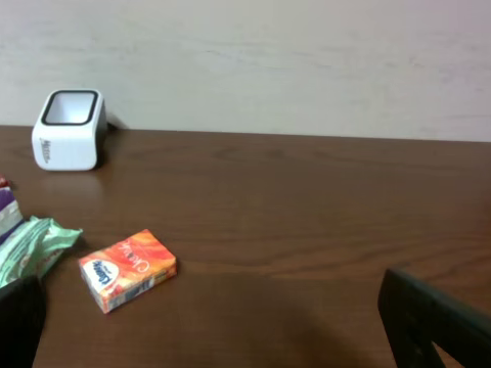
The distance separating the orange box at (124, 269) from the fingertips is 207 millimeters.
